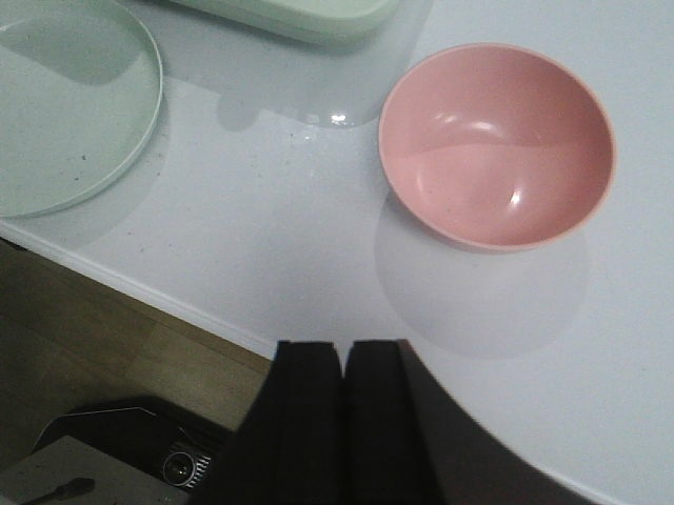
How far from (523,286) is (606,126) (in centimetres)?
10.6

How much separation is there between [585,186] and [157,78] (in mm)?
287

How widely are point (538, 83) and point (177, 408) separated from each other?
97.1 centimetres

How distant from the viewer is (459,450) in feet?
0.242

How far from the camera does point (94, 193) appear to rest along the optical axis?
1.118 ft

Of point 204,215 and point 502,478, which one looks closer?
point 502,478

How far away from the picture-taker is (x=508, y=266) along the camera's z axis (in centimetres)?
33.7

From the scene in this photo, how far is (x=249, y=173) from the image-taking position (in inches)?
14.09

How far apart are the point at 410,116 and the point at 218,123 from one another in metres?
0.136

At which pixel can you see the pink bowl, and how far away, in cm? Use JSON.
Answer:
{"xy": [497, 141], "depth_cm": 35.2}

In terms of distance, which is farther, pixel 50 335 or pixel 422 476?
pixel 50 335

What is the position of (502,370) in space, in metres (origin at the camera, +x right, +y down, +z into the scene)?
(0.102, 0.079, 0.313)

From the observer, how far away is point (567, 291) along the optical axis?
330mm

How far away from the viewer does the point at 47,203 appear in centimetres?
34.4

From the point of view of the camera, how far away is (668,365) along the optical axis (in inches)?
12.34

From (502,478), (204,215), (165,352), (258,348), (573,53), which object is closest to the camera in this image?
(502,478)

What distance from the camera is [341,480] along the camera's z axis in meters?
0.072

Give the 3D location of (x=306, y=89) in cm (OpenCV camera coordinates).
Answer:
(-2.0, -11.0, 38.0)
